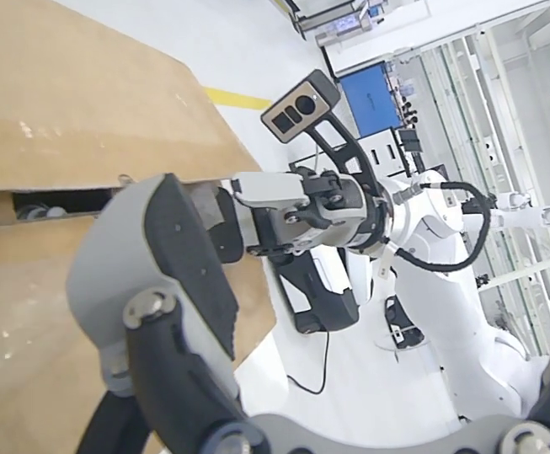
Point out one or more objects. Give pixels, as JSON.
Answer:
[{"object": "dark slit", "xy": [51, 202]}]

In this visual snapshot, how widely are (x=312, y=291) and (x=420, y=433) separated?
2.885 metres

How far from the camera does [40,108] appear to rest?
0.189 m

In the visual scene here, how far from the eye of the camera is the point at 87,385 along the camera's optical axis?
7.36 inches

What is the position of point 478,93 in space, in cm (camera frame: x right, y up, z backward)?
(338.6, 226.8, -609.7)

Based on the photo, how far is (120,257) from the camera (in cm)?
9.5

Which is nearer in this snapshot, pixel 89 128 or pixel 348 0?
pixel 89 128

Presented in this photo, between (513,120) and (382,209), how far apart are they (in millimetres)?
6918

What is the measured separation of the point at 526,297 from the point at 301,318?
17.390 feet

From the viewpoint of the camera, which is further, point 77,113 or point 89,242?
point 77,113

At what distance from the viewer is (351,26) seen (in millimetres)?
5602

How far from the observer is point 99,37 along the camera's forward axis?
26.0cm

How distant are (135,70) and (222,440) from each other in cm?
26.2

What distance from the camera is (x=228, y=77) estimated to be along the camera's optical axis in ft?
8.917

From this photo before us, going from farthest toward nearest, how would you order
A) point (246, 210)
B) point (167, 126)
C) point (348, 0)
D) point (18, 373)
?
point (348, 0) > point (246, 210) > point (167, 126) > point (18, 373)

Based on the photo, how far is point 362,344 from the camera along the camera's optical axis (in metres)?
3.668

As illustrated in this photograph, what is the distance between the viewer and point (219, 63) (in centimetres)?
263.3

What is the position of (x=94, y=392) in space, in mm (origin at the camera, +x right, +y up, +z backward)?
(-71, -66, -190)
